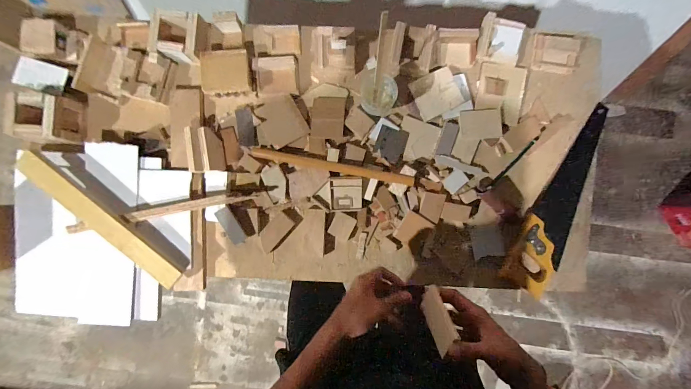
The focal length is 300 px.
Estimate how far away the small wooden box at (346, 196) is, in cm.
59.4
